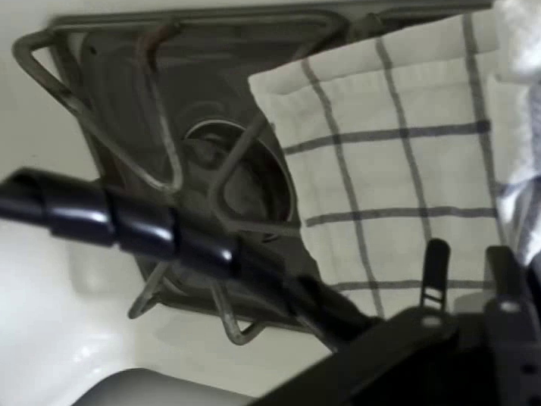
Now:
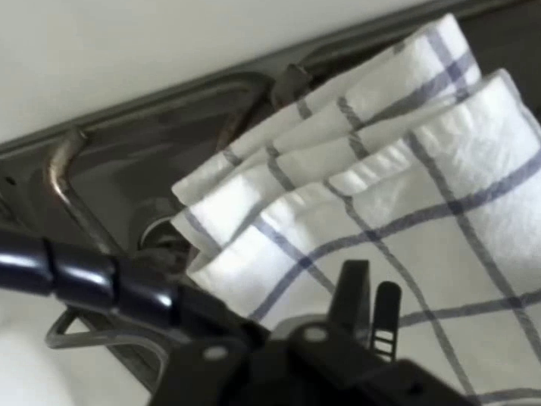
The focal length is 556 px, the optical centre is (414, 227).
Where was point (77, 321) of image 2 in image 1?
hidden
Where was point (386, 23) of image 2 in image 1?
[455, 2]
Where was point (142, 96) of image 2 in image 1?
[236, 7]
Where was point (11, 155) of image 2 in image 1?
[106, 26]
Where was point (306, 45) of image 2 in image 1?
[386, 1]
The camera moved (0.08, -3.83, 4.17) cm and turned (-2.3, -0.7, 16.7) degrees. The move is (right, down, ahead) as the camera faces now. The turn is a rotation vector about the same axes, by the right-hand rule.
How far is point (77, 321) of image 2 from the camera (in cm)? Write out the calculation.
Same point in image 1: hidden, so can't triangulate
Depth by eye ≈ 36.9 cm
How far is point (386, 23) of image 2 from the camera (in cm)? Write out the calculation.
Same point in image 1: (455, 2)
Lens distortion: small
With the camera's turn undone = (455, 2) rotated by (2.3, 0.7, -16.7) degrees = (392, -28)
Parallax in y = -28 − 23 = -51 px
Pixels from centre = -28 − 227 = -255 px
Depth = (focal length × move down − pixels from centre × move ahead) / parallax = (556 × (-3.83) − (-255) × 4.17) / (-51) = (-2129.48 − (-1063.35)) / (-51) = -1066.13 / (-51) = 20.9 cm
